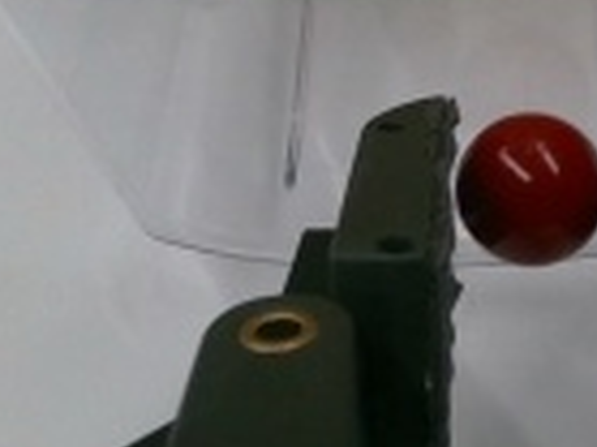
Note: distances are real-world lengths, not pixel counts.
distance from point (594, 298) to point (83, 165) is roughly 0.100 m
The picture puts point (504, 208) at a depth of 0.095 m.
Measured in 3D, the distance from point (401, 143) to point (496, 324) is 0.063 m.
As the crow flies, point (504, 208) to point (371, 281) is 0.028 m.
